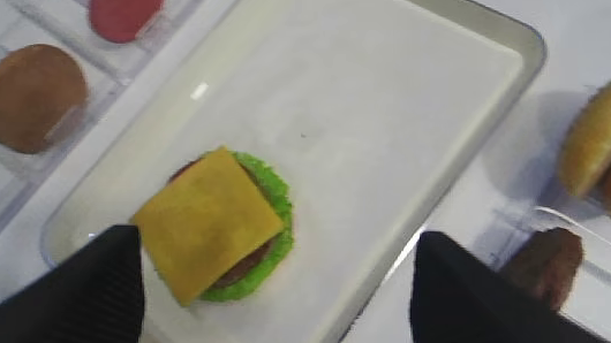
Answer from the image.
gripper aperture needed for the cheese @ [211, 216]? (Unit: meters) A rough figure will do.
0.09 meters
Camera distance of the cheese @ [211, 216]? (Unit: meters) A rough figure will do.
0.41 meters
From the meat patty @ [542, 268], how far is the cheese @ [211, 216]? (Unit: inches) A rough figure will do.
9 inches
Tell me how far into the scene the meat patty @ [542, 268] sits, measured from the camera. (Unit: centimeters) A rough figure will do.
31 centimeters
